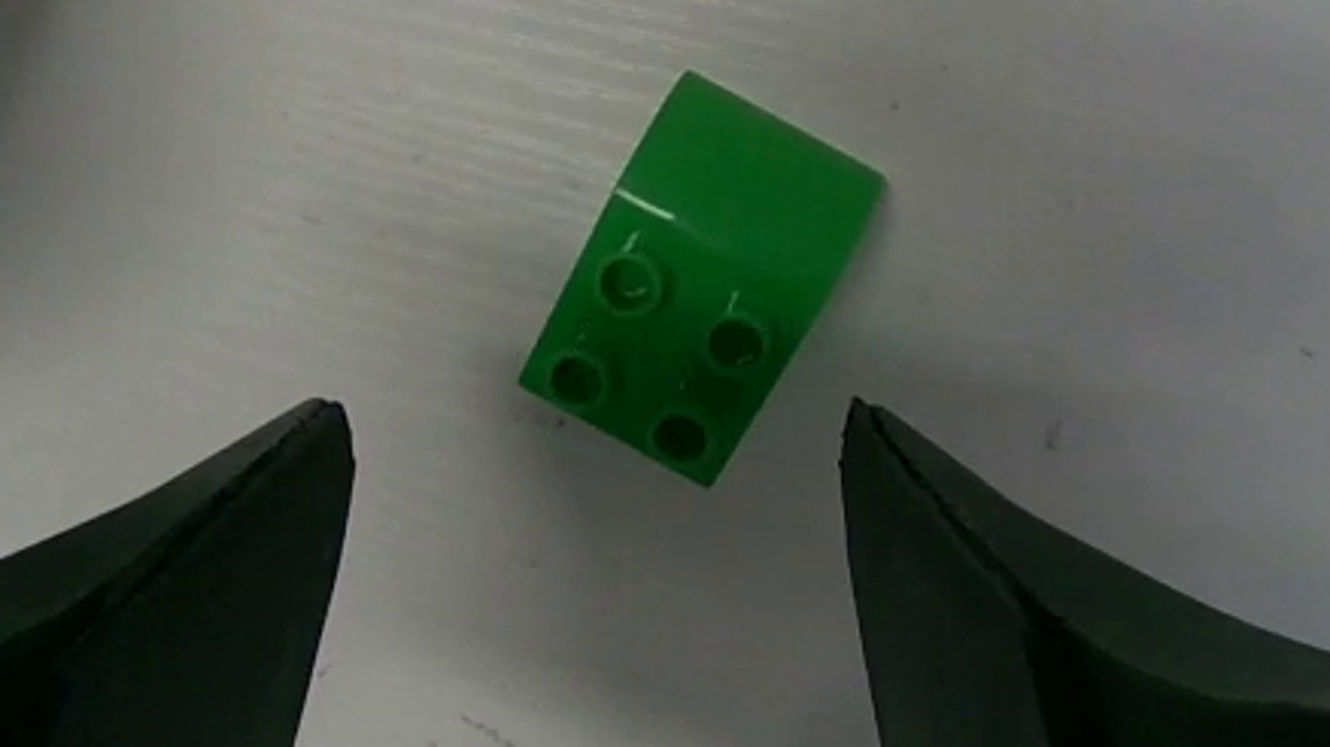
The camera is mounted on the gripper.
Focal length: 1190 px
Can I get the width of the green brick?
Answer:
3.1 cm
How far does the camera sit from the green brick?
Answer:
15.4 cm
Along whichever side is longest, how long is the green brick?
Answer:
4.9 cm
